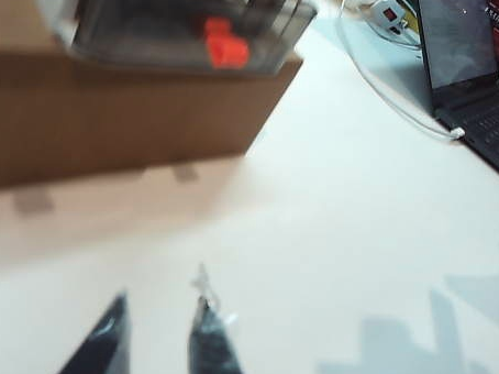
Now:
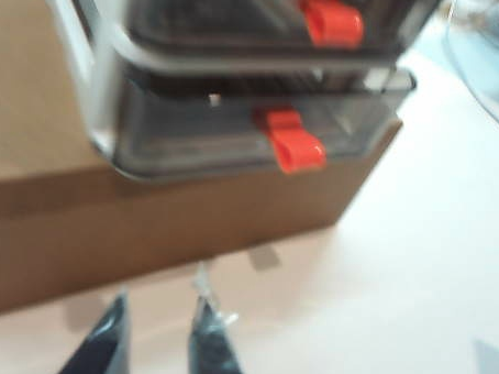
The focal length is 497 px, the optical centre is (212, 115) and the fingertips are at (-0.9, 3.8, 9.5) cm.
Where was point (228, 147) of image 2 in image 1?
[171, 47]
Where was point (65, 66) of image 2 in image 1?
out of view
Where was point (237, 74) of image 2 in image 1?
out of view
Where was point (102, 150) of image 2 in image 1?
[63, 39]
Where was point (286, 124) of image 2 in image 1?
[220, 29]
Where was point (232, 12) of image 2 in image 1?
out of view
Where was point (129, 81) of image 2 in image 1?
out of view
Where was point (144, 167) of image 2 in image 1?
[102, 54]
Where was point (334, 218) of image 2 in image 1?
[244, 147]
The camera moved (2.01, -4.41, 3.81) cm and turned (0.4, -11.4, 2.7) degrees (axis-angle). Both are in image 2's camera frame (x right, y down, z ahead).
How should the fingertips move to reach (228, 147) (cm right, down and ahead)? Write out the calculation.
Same point in image 1: (171, 47)
Lens distortion: small
With the camera's turn undone = (171, 47) rotated by (-0.4, 11.4, -2.7) degrees = (267, 50)
Disparity in y = 50 - 147 = -97 px
Pixels from centre = 50 - 115 = -65 px
Depth = (focal length · move down - pixels from centre · move ahead) / disparity = (497 · (-4.41) - (-65) · 3.81) / (-97) = (-2191.77 - (-247.65)) / (-97) = -1944.12 / (-97) = 20.0 cm
Right of the camera = (x - centre x) · depth / focal length = (228 - 212) · 20.0 / 497 = 0.6 cm
Down from the camera = (y - centre y) · depth / focal length = (147 - 115) · 20.0 / 497 = 1.3 cm
Offset = (right, down, depth) - fingertips = (0.6, 1.3, 20.0) - (-0.9, 3.8, 9.5) = (1.5, -2.5, 10.5) cm
Is that point where the fingertips would close? no
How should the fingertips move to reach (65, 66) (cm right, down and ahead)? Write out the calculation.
Same point in image 1: out of view, so can't triangulate
Estimated depth ≈ 23.6 cm
Right of the camera = (x - centre x) · depth / focal length = (65 - 212) · 23.6 / 497 = -7.0 cm
Down from the camera = (y - centre y) · depth / focal length = (66 - 115) · 23.6 / 497 = -2.3 cm
Offset = (right, down, depth) - fingertips = (-7.0, -2.3, 23.6) - (-0.9, 3.8, 9.5) = (-6.1, -6.1, 14.1) cm
Is that point where the fingertips would close? no
